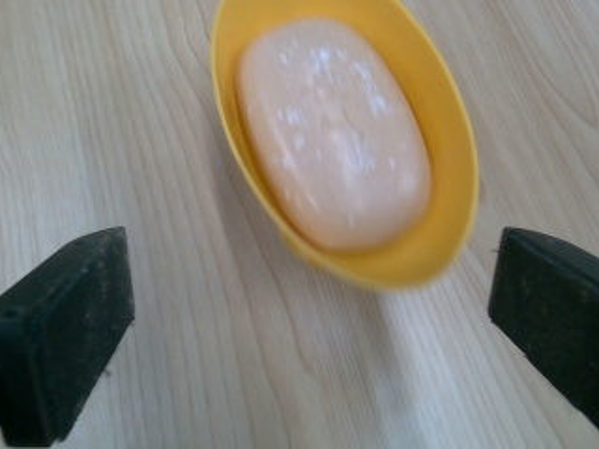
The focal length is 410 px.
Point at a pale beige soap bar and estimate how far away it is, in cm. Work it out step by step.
Pixel: (324, 107)
Opposite edges: (287, 26), (382, 241)
Apparent span = √((382 − 287)² + (241 − 26)²) = 235 px
Physical span ≈ 8.6 cm
Distance = focal length × physical span / apparent span = 410 × 8.6 / 235 = 15.0 cm
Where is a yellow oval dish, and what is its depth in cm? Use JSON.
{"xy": [401, 264], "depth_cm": 12.7}
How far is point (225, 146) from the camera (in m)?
0.192
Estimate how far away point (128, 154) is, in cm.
19.3
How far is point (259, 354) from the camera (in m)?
0.168
